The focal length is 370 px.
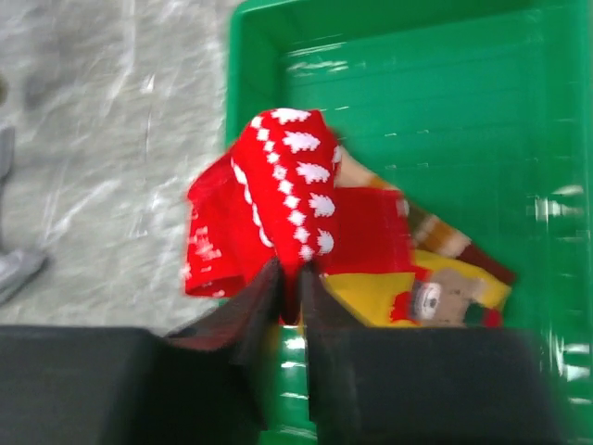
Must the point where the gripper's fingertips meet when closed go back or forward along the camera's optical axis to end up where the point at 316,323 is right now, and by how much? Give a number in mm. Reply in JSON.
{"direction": "back", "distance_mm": 68}

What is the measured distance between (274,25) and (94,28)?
0.906 feet

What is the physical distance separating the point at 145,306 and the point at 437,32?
37.4 cm

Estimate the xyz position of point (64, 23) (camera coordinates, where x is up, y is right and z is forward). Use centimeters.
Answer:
(25.0, -30.4, 45.7)

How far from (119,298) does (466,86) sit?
1.283 feet

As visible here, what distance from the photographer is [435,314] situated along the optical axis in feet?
0.851

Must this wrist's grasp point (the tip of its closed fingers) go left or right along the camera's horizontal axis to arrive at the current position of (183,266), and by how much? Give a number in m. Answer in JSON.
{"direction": "left", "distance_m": 0.114}

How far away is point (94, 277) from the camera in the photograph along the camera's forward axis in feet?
1.325

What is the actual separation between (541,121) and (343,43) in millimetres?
172

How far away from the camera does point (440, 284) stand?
0.261 m

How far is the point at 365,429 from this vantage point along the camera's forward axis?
0.029 meters

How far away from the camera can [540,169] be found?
25.9 cm

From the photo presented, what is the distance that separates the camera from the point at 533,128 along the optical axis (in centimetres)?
26.5

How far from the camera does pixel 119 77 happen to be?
0.417 m

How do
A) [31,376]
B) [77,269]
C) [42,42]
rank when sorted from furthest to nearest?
[42,42] → [77,269] → [31,376]

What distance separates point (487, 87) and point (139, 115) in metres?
0.347

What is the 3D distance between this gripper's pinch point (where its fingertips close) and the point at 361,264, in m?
0.104

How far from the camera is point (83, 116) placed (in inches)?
16.99

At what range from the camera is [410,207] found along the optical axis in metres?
0.285

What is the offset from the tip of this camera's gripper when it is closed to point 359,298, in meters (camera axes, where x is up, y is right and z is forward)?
(-0.037, 0.045, 0.110)

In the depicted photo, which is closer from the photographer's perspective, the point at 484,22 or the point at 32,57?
the point at 484,22

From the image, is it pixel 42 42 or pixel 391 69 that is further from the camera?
pixel 42 42

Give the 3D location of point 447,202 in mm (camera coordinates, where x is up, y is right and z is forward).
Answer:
(14, 112, 282)

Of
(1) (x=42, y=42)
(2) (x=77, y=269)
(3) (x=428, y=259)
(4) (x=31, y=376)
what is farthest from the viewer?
(1) (x=42, y=42)

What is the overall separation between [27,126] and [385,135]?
45.8cm

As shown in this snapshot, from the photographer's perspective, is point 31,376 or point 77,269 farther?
point 77,269

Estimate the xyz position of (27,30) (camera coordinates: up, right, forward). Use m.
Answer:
(0.254, -0.368, 0.481)
